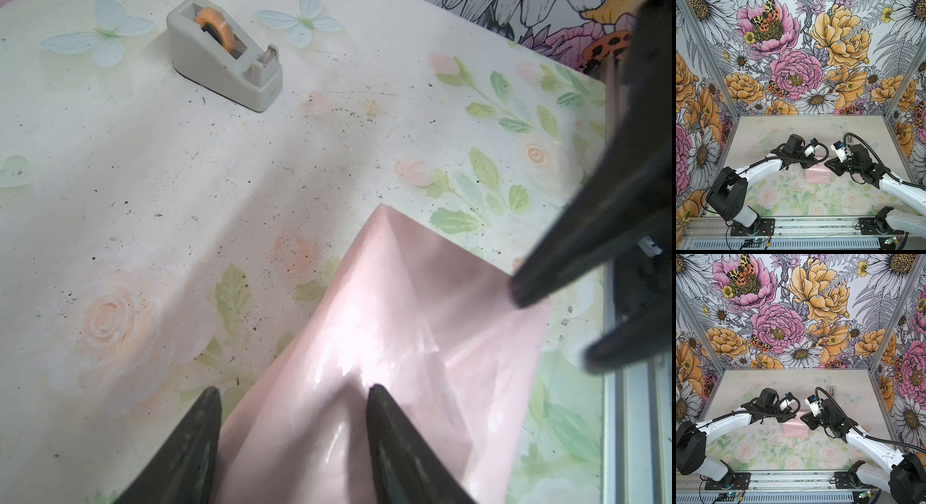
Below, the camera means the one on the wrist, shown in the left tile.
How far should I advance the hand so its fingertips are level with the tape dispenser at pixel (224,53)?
Around 27.1 centimeters
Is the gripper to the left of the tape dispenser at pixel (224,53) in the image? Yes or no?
No
